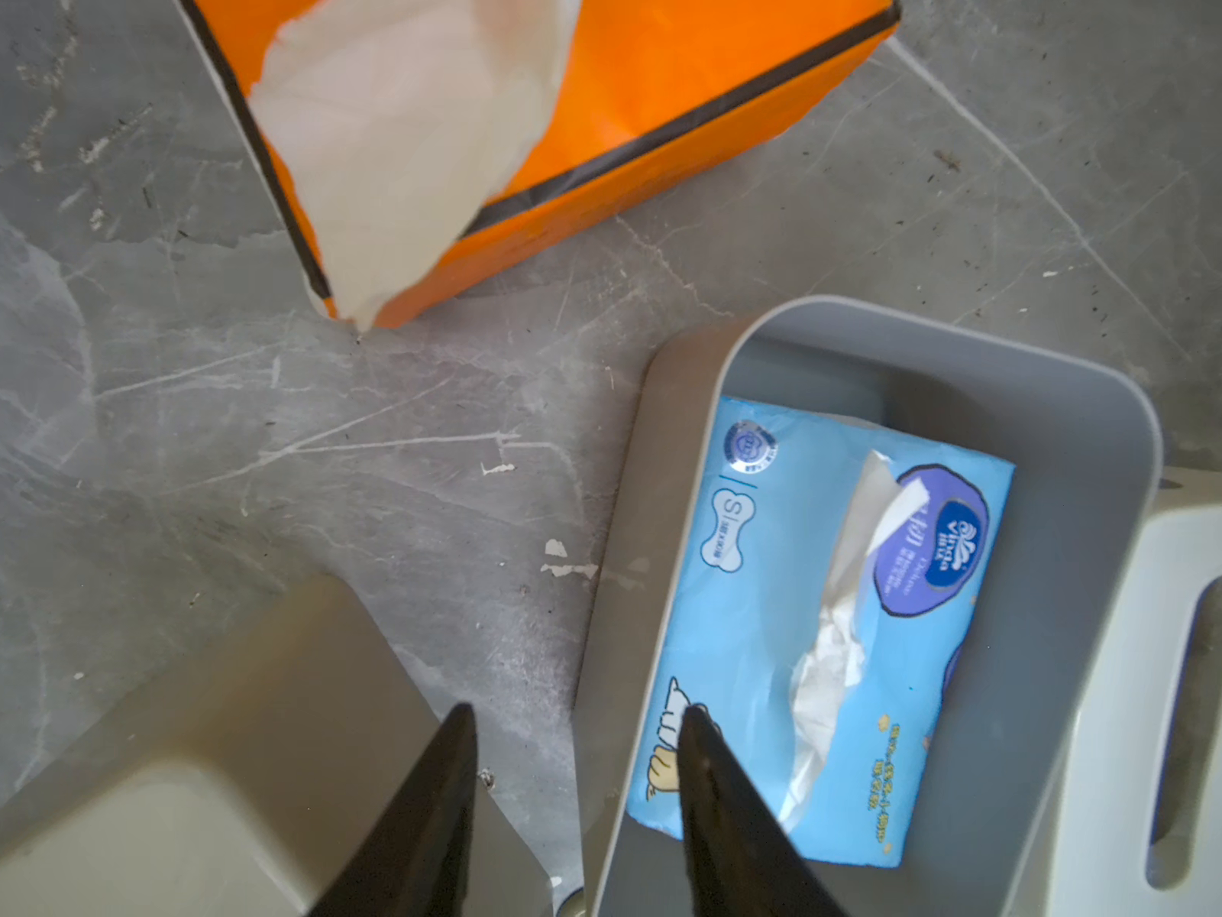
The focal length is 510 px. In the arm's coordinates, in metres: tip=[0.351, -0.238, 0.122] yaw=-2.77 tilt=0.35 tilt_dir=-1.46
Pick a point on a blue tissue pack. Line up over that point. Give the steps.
Blue tissue pack: at (782, 469)
Going straight down, the gripper lands at: (542, 538)
Error right in the picture ≈ 0.068 m
Error up in the picture ≈ 0.037 m
Picture right, in the arm's axes = (cos(yaw), sin(yaw)) = (cos(-2.77), sin(-2.77)) = (-0.932, -0.363)
Picture up, in the arm's axes = (-sin(yaw), cos(yaw)) = (0.363, -0.932)
Move = error right × picture right + error up × picture up = 0.068 × (-0.932, -0.363) + 0.037 × (0.363, -0.932) = (-0.050, -0.059) m
New position = tip + move = (0.351, -0.238) + (-0.050, -0.059) = (0.301, -0.297) m
Distance to move = √((-0.050)² + (-0.059)²) = 0.077 m
Lined up already (within 0.02 m)? 0.077 ≥ 0.02, so no
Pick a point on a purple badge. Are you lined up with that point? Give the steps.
Purple badge: at (929, 552)
Going straight down, the gripper lands at: (542, 538)
Error right in the picture ≈ 0.116 m
Error up in the picture ≈ 0.012 m (as if seen from straight overhead; perspective puts the point's pixel below the landing spot)
Picture right, in the arm's axes = (cos(yaw), sin(yaw)) = (cos(-2.77), sin(-2.77)) = (-0.932, -0.363)
Picture up, in the arm's axes = (-sin(yaw), cos(yaw)) = (0.363, -0.932)
Move = error right × picture right + error up × picture up = 0.116 × (-0.932, -0.363) + 0.012 × (0.363, -0.932) = (-0.104, -0.053) m
New position = tip + move = (0.351, -0.238) + (-0.104, -0.053) = (0.247, -0.291) m
Distance to move = √((-0.104)² + (-0.053)²) = 0.117 m
Lined up (within 0.02 m)? 0.117 ≥ 0.02, so no
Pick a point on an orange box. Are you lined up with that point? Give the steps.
Orange box: at (690, 78)
Going straight down, the gripper lands at: (542, 538)
Error right in the picture ≈ 0.032 m
Error up in the picture ≈ 0.125 m
Picture right, in the arm's axes = (cos(yaw), sin(yaw)) = (cos(-2.77), sin(-2.77)) = (-0.932, -0.363)
Picture up, in the arm's axes = (-sin(yaw), cos(yaw)) = (0.363, -0.932)
Move = error right × picture right + error up × picture up = 0.032 × (-0.932, -0.363) + 0.125 × (0.363, -0.932) = (0.016, -0.128) m
New position = tip + move = (0.351, -0.238) + (0.016, -0.128) = (0.367, -0.366) m
Distance to move = √(0.016² + (-0.128)²) = 0.129 m
Lined up (within 0.02 m)? 0.129 ≥ 0.02, so no
